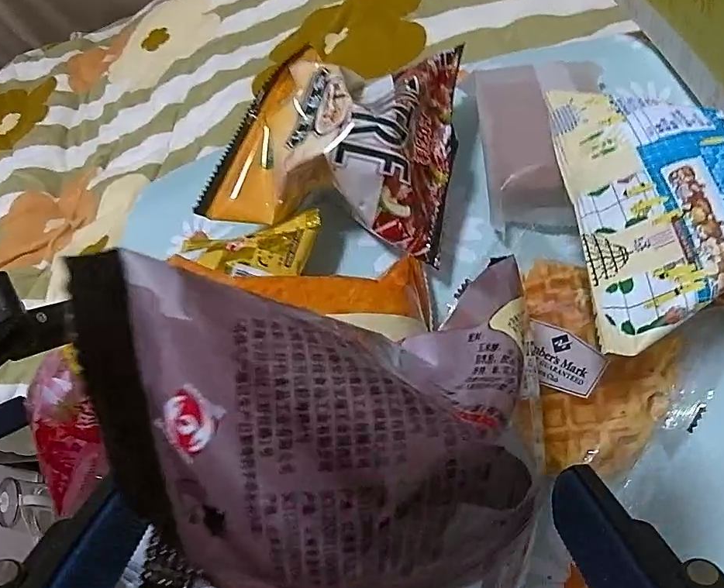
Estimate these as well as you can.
Query: The surface at (525, 110) vs the surface at (291, 410), which is nearer the lens?
Result: Pretty sure it's the surface at (291, 410).
Query: Does this frame include the purple bag? Reply YES or NO.
Result: YES.
